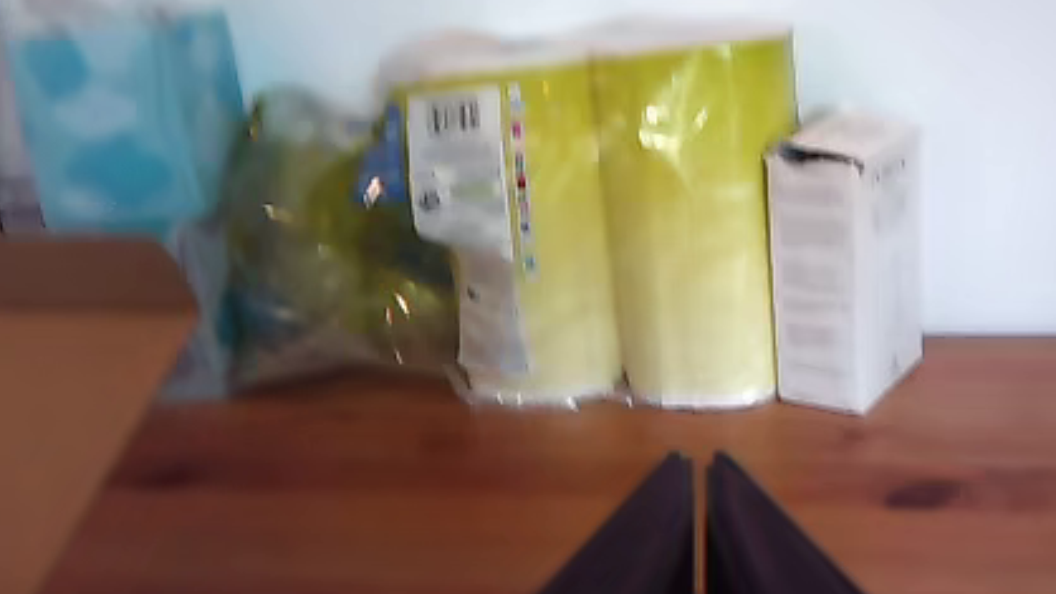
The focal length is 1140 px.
[INFO] est. length of the carton box at (x=845, y=180): 17 cm
